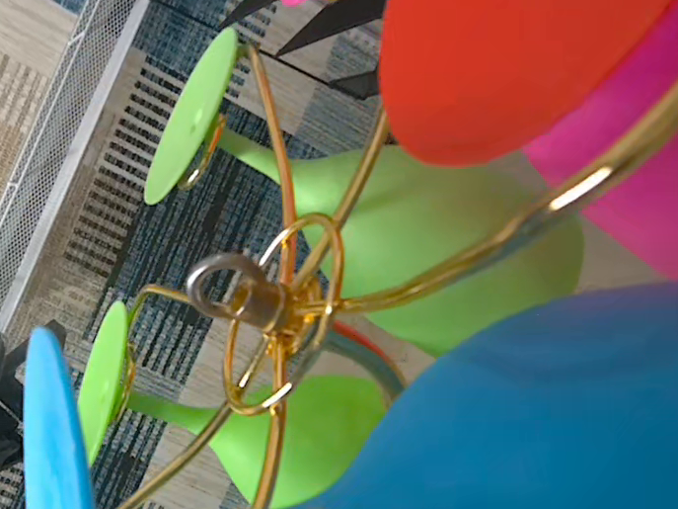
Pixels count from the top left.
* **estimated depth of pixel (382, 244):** 30 centimeters
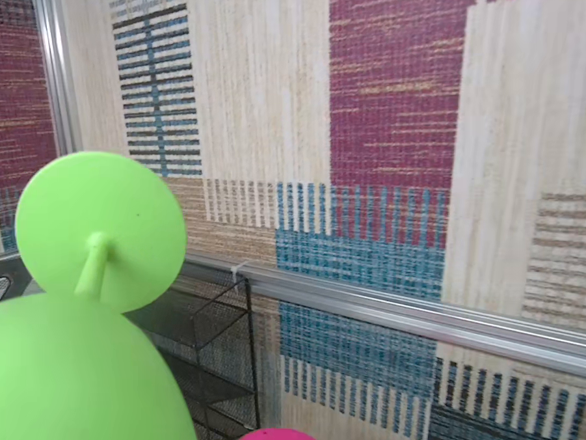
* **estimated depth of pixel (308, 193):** 58 centimeters
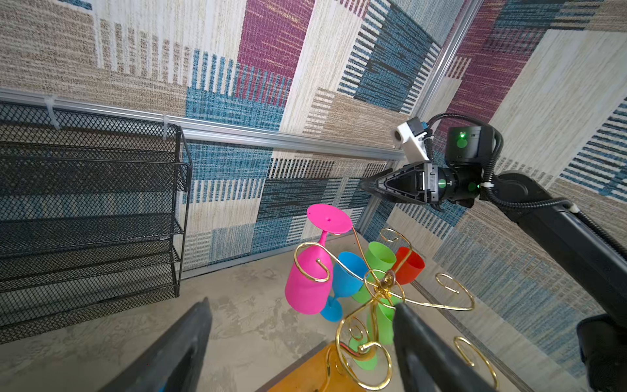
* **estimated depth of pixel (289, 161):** 63 centimeters
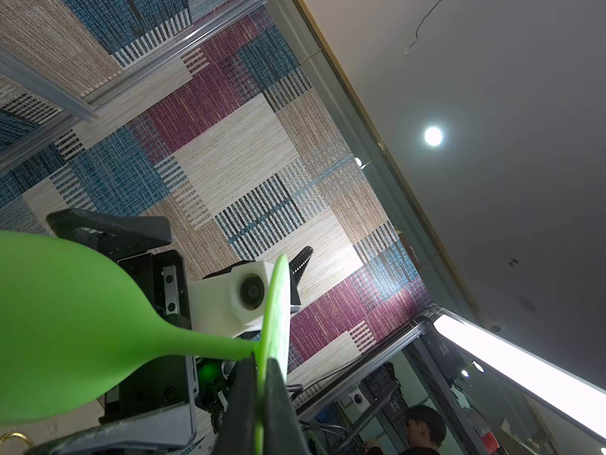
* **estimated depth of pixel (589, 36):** 126 centimeters
